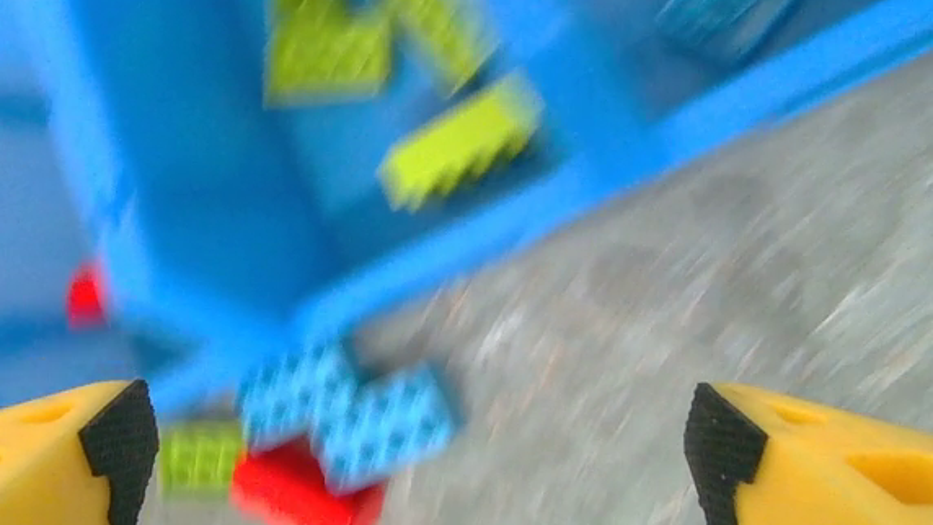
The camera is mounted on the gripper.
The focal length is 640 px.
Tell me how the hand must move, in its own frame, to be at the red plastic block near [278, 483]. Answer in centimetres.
6.2 cm to the left; 17.5 cm down; 12.4 cm forward
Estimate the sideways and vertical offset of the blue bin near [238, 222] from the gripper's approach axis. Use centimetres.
7.2 cm to the left; 5.8 cm down
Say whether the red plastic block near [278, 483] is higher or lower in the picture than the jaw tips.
lower
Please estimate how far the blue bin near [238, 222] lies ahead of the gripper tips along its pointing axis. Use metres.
0.153 m
